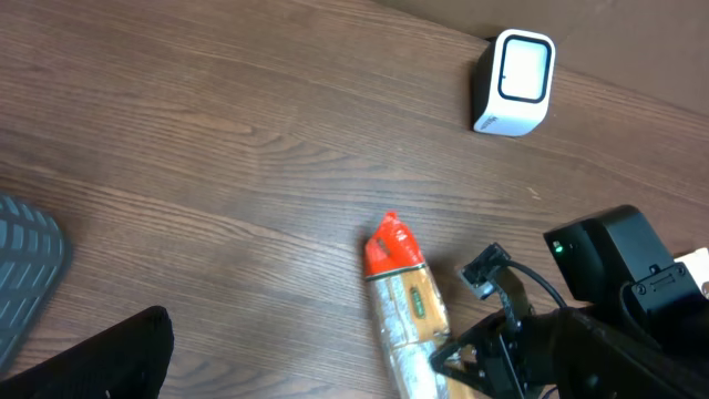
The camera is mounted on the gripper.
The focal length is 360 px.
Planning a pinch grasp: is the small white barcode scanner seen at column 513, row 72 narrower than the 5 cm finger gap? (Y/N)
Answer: N
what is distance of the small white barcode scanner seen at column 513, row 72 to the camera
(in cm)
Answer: 47.6 cm
